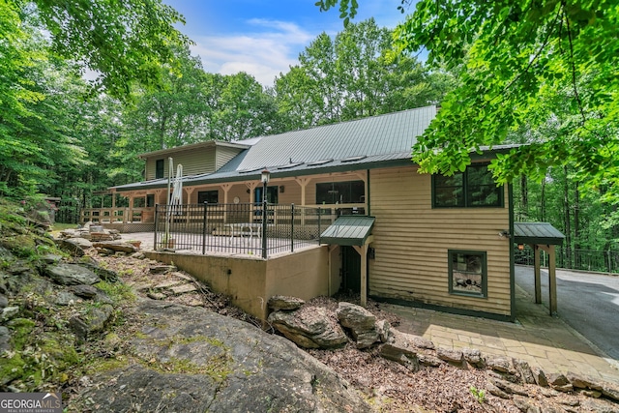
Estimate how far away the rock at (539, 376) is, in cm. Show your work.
Endpoints: (536, 367), (543, 386)
Real size ≈ 32.3 cm
Apparent size = √((543 − 536)² + (386 − 367)²) = 20 px
Focal length ≈ 250 px
Depth = focal length × real size / apparent size = 250 × 32.3 / 20 = 403.7 cm
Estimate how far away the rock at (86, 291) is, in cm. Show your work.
Endpoints: (71, 288), (97, 293)
Real size ≈ 37.5 cm
Apparent size = √((97 − 71)² + (293 − 288)²) = 26 px
Depth = focal length × real size / apparent size = 250 × 37.5 / 26 = 360.6 cm
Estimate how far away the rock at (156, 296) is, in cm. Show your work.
Endpoints: (146, 295), (166, 297)
Real size ≈ 34.7 cm
Apparent size = √((166 − 146)² + (297 − 295)²) = 20 px
Depth = focal length × real size / apparent size = 250 × 34.7 / 20 = 433.8 cm
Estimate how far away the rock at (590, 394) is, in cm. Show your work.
Endpoints: (580, 391), (601, 395)
Real size ≈ 32.9 cm
Apparent size = √((601 − 580)² + (395 − 391)²) = 21 px
Depth = focal length × real size / apparent size = 250 × 32.9 / 21 = 391.7 cm
